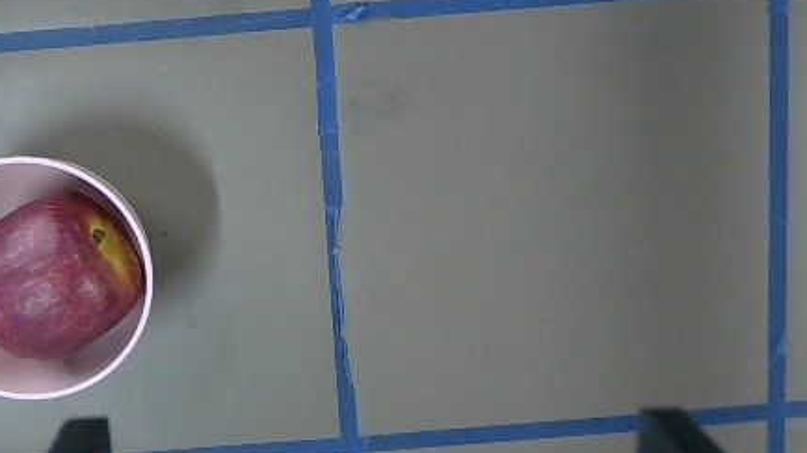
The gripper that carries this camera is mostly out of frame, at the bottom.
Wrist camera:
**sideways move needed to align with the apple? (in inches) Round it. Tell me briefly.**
Roughly 5 inches left for the apple.

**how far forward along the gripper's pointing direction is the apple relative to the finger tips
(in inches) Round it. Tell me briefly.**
About 9 inches, forward only.

